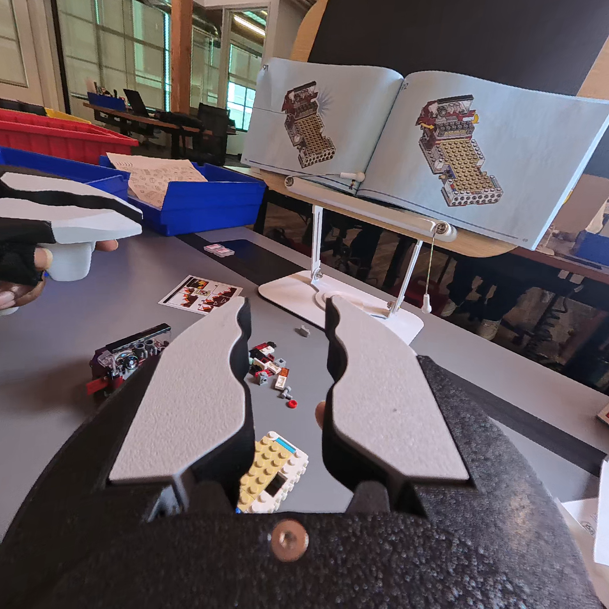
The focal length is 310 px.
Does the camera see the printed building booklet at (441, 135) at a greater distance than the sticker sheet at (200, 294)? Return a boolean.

False

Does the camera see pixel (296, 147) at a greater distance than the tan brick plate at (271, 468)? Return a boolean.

True

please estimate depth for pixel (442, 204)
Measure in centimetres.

~32.7 centimetres

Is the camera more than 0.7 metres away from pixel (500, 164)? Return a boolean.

False

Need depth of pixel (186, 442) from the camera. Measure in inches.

~2.6 inches

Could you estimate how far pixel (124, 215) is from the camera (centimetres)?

~24.2 centimetres

